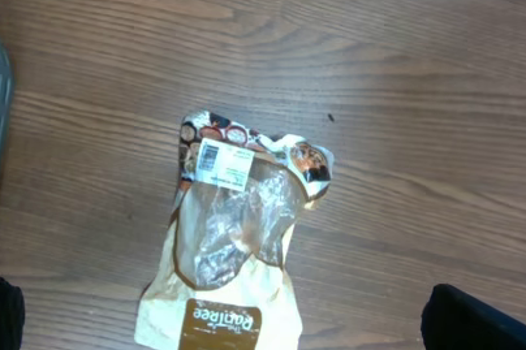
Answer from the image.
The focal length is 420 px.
Measured sideways from the fingers, the position of the white barcode label is 0.4 centimetres to the right.
Per the wrist feed, pointing the jaws at the tan bread bag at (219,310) needs a move down.
Moving straight along its axis, the tool tip reaches the level of the white barcode label after 26.8 centimetres.
The approach depth from the fingertips to the tan bread bag is about 20.4 centimetres.
